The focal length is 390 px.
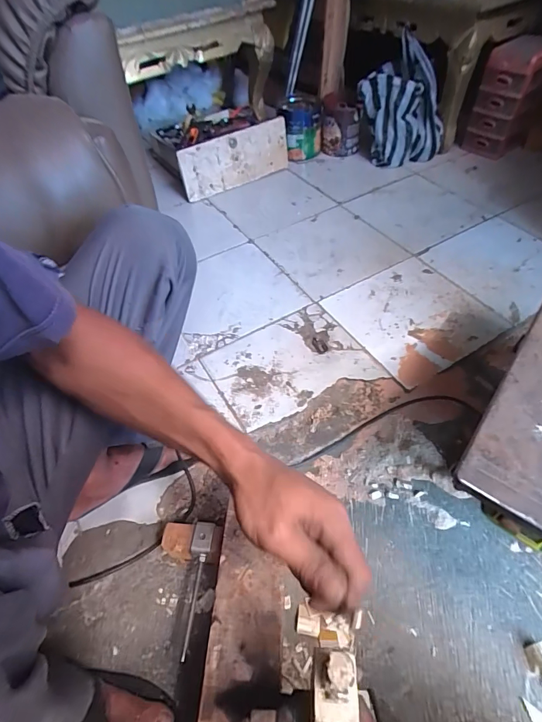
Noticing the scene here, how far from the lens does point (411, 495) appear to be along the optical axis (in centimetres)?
61.7

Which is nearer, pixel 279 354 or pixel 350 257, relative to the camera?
pixel 279 354

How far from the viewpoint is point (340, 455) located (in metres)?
0.663

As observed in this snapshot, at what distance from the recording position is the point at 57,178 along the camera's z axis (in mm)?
497

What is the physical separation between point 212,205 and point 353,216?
41.0 centimetres

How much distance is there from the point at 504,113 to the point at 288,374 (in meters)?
1.063

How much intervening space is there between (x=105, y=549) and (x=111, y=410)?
1.163 ft

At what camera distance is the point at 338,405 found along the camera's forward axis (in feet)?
2.390

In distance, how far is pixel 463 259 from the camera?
932mm

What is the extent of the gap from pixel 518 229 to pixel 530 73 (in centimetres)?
48.0

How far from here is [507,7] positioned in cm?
108.6

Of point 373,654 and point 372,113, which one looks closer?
point 373,654

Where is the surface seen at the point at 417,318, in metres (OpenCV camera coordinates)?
(0.310, -0.090, 0.832)

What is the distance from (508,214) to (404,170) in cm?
34.2

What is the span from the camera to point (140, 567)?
0.575 meters

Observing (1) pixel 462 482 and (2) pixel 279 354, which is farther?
(2) pixel 279 354

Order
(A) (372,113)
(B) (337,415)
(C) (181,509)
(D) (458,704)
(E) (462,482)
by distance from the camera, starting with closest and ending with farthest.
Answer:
(E) (462,482) < (D) (458,704) < (C) (181,509) < (B) (337,415) < (A) (372,113)

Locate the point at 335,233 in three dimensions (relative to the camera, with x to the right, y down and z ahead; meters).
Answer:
(0.169, -0.336, 1.034)

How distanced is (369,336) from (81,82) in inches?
24.96

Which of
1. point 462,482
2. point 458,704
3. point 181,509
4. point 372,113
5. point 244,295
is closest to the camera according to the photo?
point 462,482

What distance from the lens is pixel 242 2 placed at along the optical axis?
1021mm

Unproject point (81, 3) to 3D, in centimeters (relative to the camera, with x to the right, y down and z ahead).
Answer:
(-23.5, -44.2, 48.4)

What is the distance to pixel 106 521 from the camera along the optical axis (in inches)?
23.95
